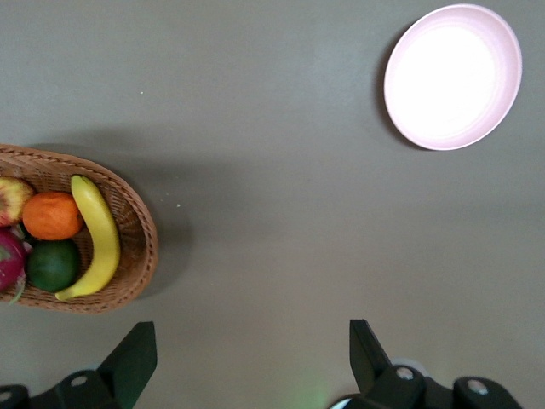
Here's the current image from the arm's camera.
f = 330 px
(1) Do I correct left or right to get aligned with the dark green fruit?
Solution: left
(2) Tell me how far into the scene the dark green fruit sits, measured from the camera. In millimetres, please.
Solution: 477
